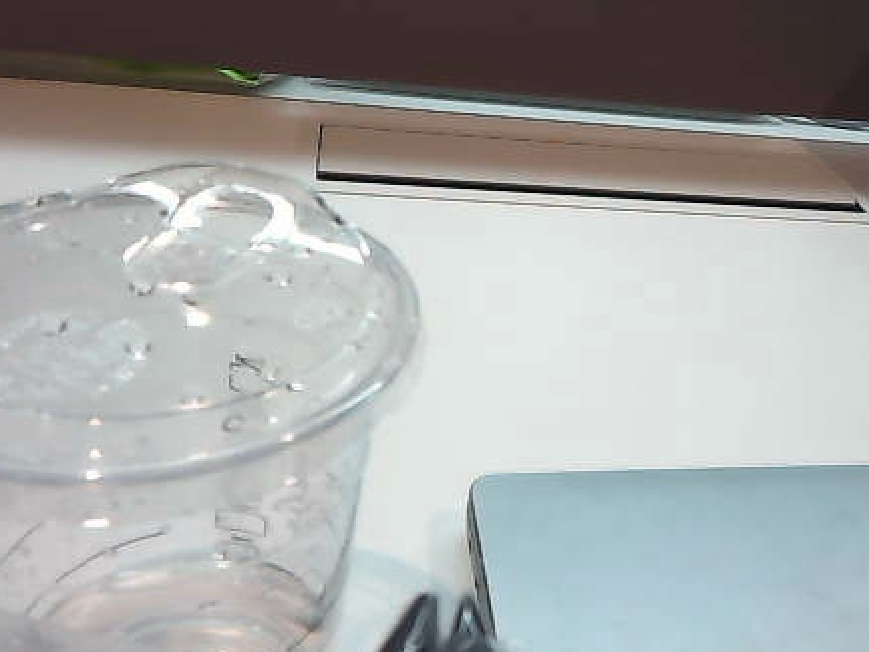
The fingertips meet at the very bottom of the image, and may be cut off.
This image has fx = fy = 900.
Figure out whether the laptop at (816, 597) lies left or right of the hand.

right

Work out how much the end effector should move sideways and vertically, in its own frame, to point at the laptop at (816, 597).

right: 9.8 cm and down: 15.3 cm

